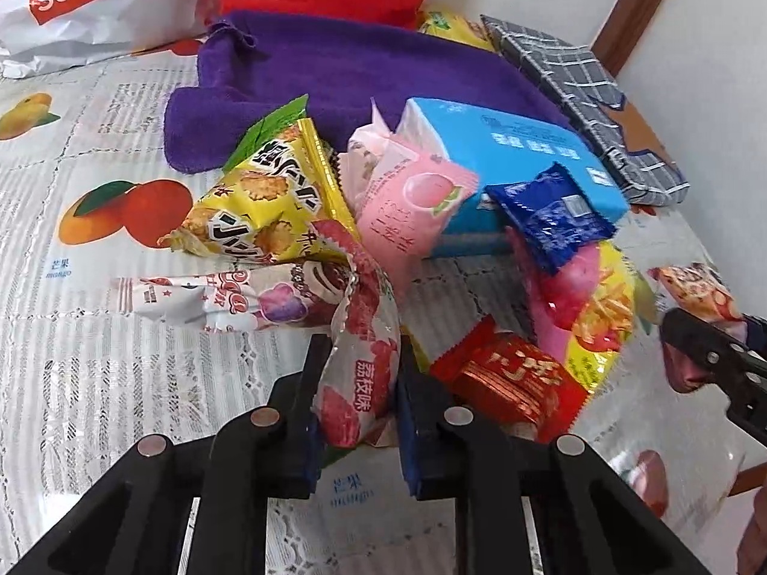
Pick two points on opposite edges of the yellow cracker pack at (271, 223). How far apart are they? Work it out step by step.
True span: about 4.5 cm
Opposite edges: (230, 170), (298, 258)
Span in the image = sqrt((298 - 230)^2 + (258 - 170)^2) = 111 px
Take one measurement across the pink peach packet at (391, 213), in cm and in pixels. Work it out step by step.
True span: about 3.9 cm
Opposite edges: (362, 199), (438, 236)
Span in the image = sqrt((438 - 362)^2 + (236 - 199)^2) = 85 px
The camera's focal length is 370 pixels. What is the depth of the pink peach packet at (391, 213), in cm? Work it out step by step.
Distance from the camera = focal length * true span / span in the image = 370 * 3.9 / 85 = 17.0 cm
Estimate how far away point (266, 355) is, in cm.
15.1
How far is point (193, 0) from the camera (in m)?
0.296
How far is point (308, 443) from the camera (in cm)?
7.1
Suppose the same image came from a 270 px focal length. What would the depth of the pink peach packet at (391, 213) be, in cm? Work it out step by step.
Distance from the camera = focal length * true span / span in the image = 270 * 3.9 / 85 = 12.4 cm
